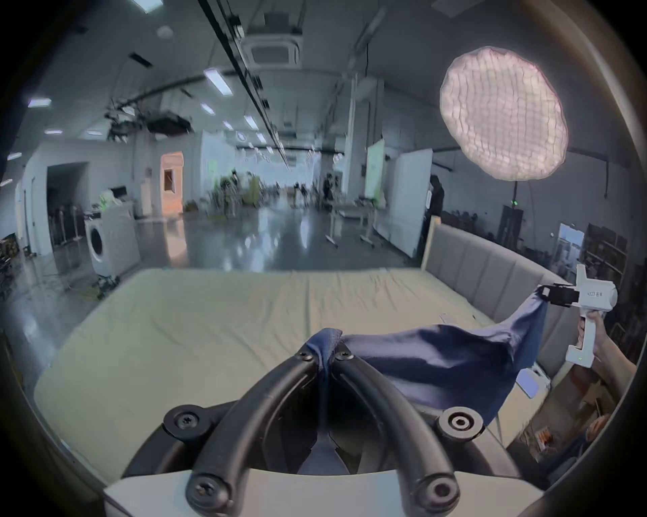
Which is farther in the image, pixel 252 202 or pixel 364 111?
pixel 252 202

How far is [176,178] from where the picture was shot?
5.095m

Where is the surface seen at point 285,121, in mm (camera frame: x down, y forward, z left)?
(-5480, 6254, 1508)

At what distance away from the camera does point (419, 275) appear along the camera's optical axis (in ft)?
3.899

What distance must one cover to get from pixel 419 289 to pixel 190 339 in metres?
1.114

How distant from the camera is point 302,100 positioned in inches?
223.56

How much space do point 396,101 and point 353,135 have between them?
8.680 ft

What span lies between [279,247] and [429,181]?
256.7 cm

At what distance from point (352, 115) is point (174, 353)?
6803 millimetres

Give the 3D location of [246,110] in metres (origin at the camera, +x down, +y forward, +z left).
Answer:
(-5.374, 5.180, 2.774)

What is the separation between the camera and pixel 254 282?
943 millimetres

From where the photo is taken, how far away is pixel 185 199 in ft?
17.639

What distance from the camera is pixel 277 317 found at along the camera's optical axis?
2.307 ft

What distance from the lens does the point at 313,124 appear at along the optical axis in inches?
252.19

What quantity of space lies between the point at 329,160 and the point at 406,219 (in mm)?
4956

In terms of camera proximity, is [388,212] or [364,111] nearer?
[388,212]

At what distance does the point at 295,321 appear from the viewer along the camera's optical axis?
0.700m

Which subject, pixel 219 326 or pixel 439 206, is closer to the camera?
pixel 219 326

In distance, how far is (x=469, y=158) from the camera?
962 millimetres

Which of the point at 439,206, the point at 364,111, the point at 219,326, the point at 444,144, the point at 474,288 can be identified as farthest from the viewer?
the point at 444,144

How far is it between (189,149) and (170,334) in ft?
23.665

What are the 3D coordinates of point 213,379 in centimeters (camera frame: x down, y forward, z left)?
(33.1, 40.6, 30.5)

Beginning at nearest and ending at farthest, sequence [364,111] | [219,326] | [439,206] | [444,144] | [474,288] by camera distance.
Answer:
[219,326], [474,288], [439,206], [364,111], [444,144]
